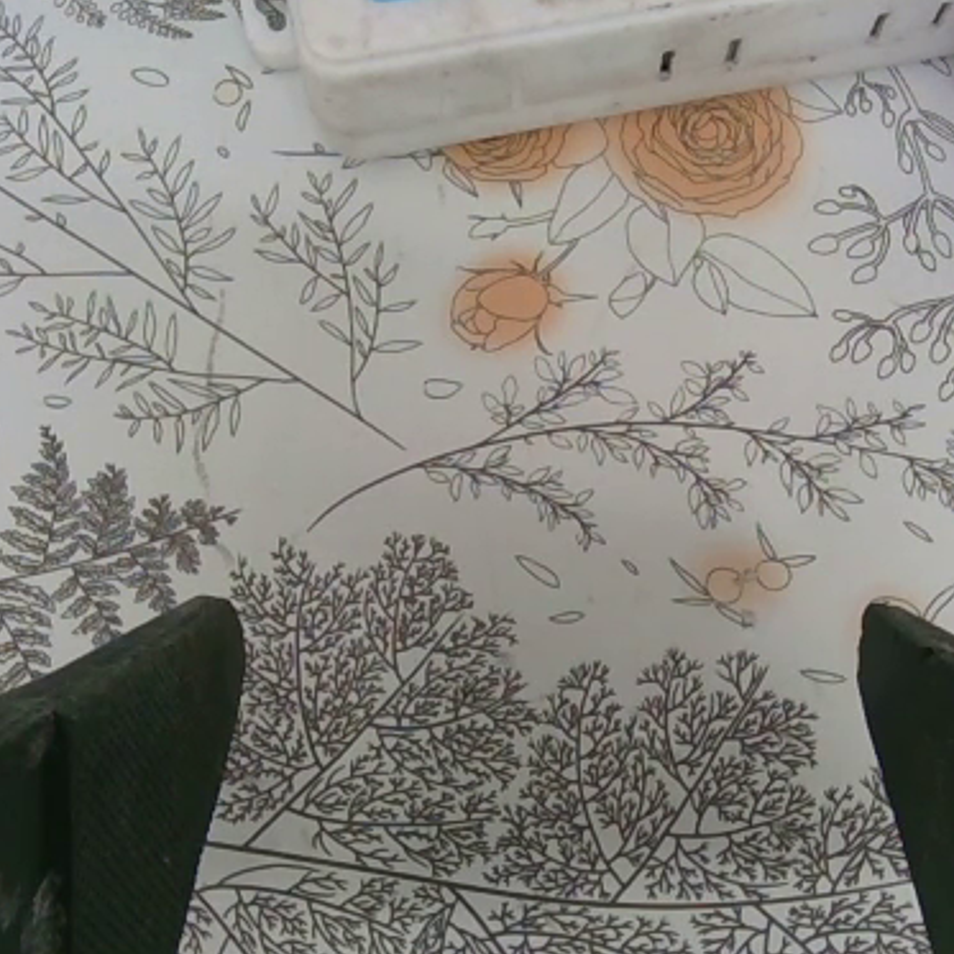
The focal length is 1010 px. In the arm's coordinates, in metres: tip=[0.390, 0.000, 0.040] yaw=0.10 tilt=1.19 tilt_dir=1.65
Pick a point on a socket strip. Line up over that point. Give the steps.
Socket strip: at (602, 34)
Where the gripper would land: (541, 652)
Error right in the picture ≈ 0.010 m
Error up in the picture ≈ 0.106 m
Picture right, in the arm's axes = (cos(yaw), sin(yaw)) = (cos(0.10), sin(0.10)) = (0.995, 0.100)
Picture up, in the arm's axes = (-sin(yaw), cos(yaw)) = (-0.100, 0.995)
Move = error right × picture right + error up × picture up = 0.010 × (0.995, 0.100) + 0.106 × (-0.100, 0.995) = (-0.001, 0.106) m
Target = tip + move = (0.390, 0.000) + (-0.001, 0.106) = (0.389, 0.106) m
Length of the move = √((-0.001)² + 0.106²) = 0.106 m
Lined up before the move (within 0.02 m)? 0.106 ≥ 0.02, so no
